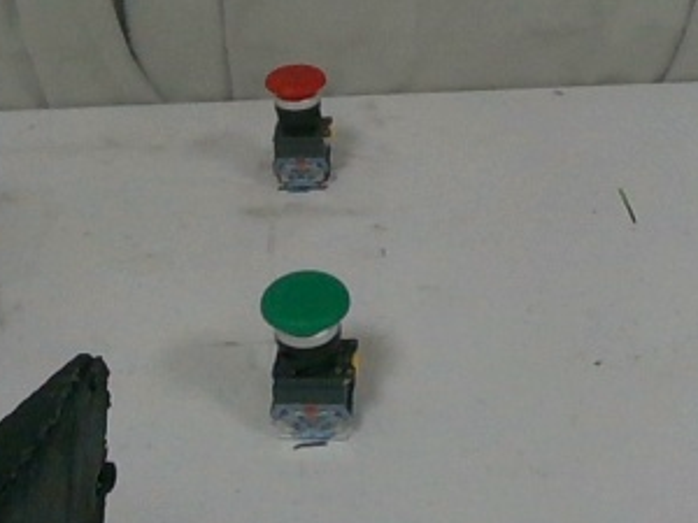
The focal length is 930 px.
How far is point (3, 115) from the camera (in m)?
0.71
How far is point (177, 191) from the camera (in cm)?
61.2
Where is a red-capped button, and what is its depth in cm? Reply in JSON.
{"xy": [294, 82], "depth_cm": 58.0}
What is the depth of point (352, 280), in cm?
52.9
